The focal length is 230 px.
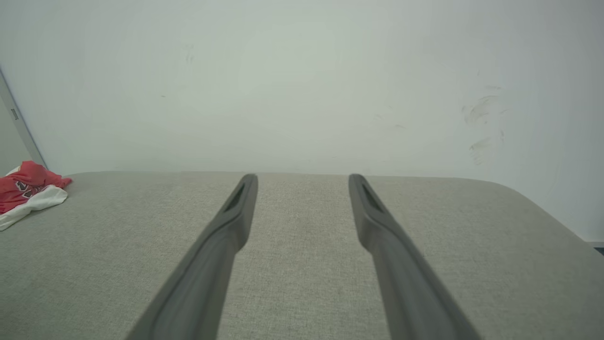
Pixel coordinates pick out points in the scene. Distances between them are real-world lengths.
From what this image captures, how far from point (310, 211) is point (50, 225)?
0.423 m

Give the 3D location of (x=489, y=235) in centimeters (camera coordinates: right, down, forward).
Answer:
(25.6, 9.4, 30.6)

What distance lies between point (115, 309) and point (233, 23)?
0.596m

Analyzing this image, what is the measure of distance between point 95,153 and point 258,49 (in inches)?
27.42

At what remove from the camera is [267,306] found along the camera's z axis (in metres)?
0.226

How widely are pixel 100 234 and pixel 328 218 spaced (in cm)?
33.8

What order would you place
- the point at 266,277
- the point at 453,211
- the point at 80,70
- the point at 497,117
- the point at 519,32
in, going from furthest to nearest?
1. the point at 80,70
2. the point at 497,117
3. the point at 519,32
4. the point at 453,211
5. the point at 266,277

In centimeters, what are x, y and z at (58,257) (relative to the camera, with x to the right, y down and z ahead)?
(-32.6, 12.2, 28.9)

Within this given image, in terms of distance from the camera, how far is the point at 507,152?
58.2 centimetres

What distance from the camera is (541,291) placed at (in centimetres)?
22.8

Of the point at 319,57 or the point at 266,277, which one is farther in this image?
the point at 319,57

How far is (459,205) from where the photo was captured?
1.215 feet

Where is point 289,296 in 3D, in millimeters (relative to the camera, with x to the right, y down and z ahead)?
(-13, 132, 233)

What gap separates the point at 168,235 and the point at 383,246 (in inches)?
13.17

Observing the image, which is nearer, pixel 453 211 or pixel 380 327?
pixel 380 327

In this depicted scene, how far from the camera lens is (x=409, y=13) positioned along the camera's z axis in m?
0.497

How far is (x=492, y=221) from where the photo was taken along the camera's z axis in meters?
0.332

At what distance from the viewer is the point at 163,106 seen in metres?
0.670

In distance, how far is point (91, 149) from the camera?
2.551 ft

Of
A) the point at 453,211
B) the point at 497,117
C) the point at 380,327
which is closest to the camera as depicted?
the point at 380,327

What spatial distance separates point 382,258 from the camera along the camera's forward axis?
0.071 metres

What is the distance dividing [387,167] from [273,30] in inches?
18.11
